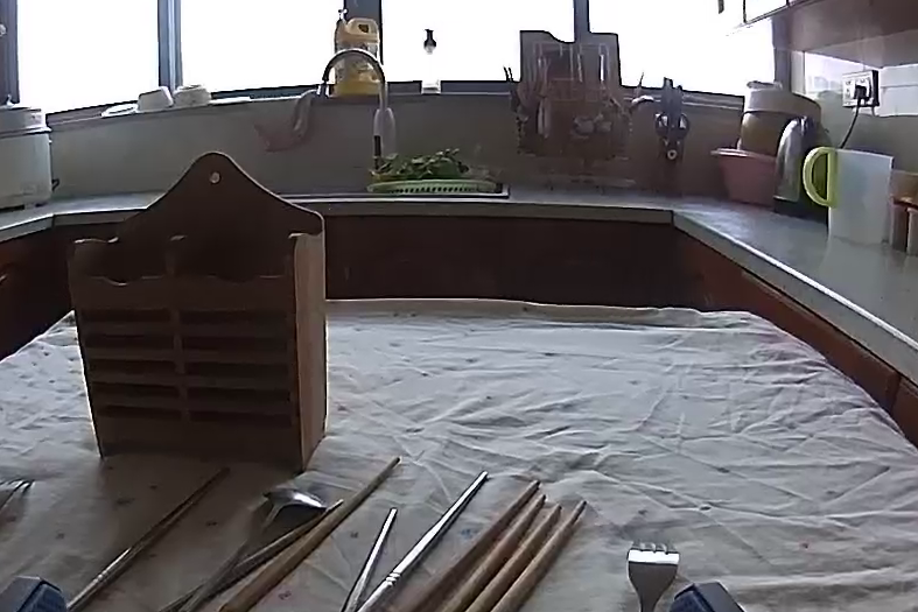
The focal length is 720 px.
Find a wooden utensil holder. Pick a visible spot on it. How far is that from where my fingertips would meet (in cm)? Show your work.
Where the fingertips would meet: pixel (368, 573), depth ≈ 12.9 cm
Wooden utensil holder: pixel (203, 340), depth ≈ 40.8 cm
Ahead = object depth - fingertip depth = 40.8 - 12.9 = 27.9 cm
Right of the fingertips ≈ -9.3 cm
Down from the fingertips ≈ -5.7 cm
Distance = √(ahead² + right² + down²) = √(27.9² + (-9.3)² + (-5.7)²) = 30.0 cm
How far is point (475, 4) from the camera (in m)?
1.938
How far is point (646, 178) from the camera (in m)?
1.673
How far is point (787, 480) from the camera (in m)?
0.375
